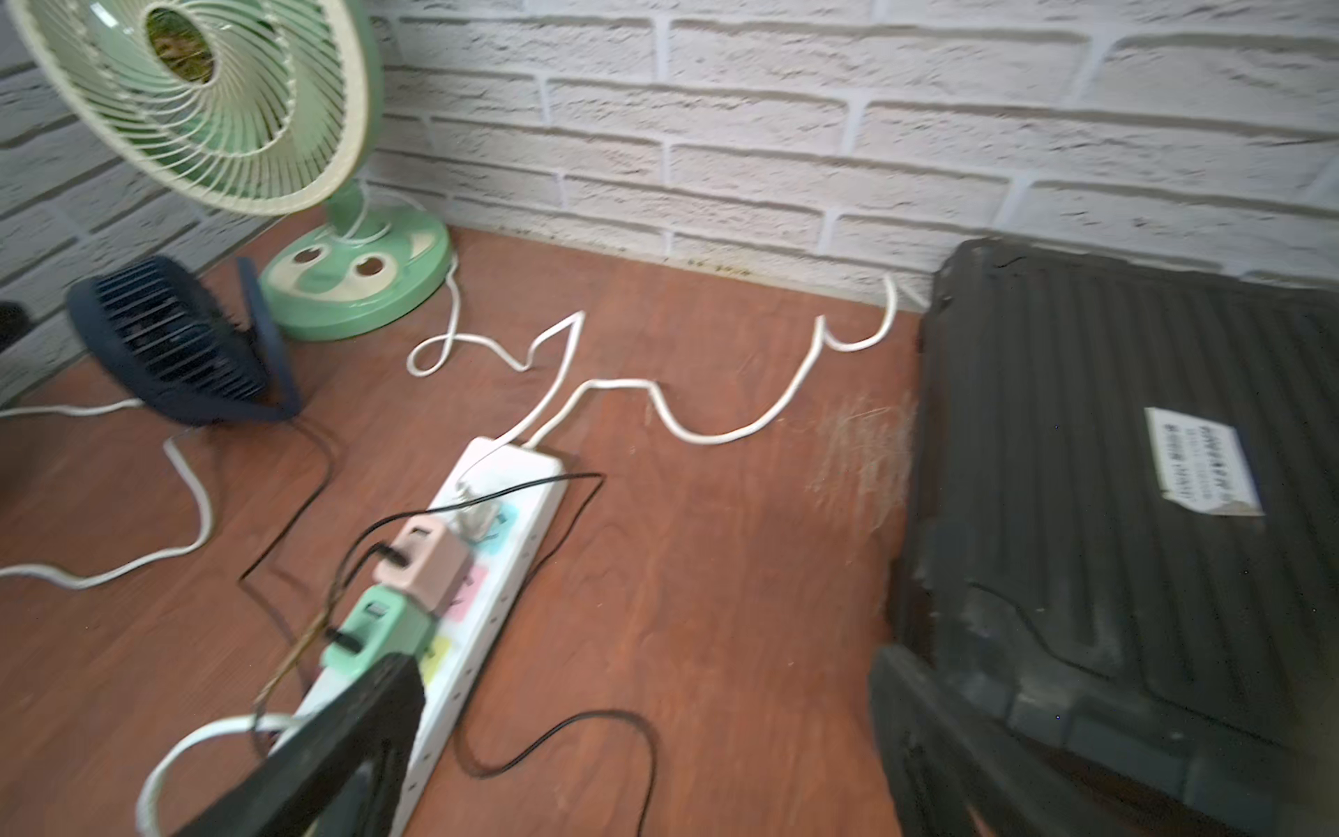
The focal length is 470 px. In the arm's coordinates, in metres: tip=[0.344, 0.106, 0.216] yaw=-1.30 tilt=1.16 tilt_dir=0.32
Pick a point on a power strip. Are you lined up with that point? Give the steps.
Power strip: pixel (476, 608)
Where the gripper would land if it went straight down: (692, 777)
Offset right in the picture ≈ -0.125 m
Offset up in the picture ≈ 0.075 m
Picture right, in the arm's axes = (cos(yaw), sin(yaw)) = (cos(-1.30), sin(-1.30)) = (0.267, -0.964)
Picture up, in the arm's axes = (-sin(yaw), cos(yaw)) = (0.964, 0.267)
Move = offset right × picture right + offset up × picture up = -0.125 × (0.267, -0.964) + 0.075 × (0.964, 0.267) = (0.039, 0.141) m
Goal = tip + move = (0.344, 0.106) + (0.039, 0.141) = (0.383, 0.247) m
Length of the move = √(0.039² + 0.141²) = 0.146 m
Lined up (within 0.02 m)? 0.146 ≥ 0.02, so no
